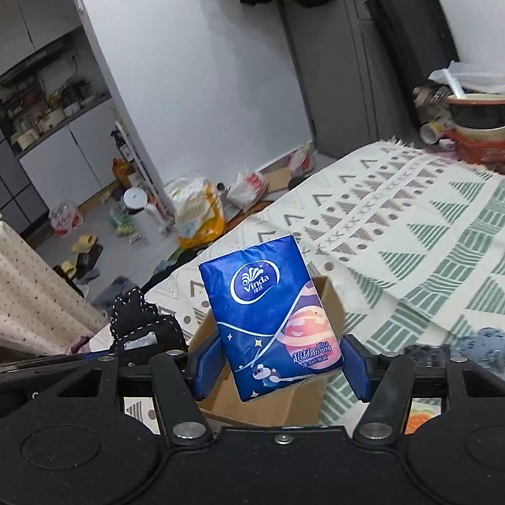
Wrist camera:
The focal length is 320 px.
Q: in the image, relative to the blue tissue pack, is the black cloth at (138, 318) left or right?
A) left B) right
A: A) left
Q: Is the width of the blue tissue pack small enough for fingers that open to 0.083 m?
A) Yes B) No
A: A) Yes
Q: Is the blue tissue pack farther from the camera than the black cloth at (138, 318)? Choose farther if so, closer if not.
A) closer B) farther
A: A) closer
